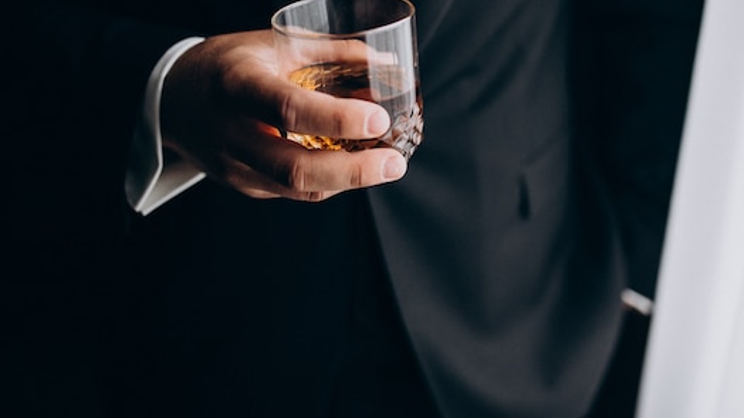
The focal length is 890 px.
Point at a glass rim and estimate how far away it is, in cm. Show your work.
Position in the image: (340, 36)
Edge pixels: (271, 22), (415, 9)
Size in the image = √((415 − 271)² + (22 − 9)²) = 145 px
Real size ≈ 7.4 cm
Distance from the camera = focal length × real size / size in the image = 890 × 7.4 / 145 = 45.4 cm
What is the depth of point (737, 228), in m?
0.584
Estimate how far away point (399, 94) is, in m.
0.478
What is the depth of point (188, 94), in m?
0.551
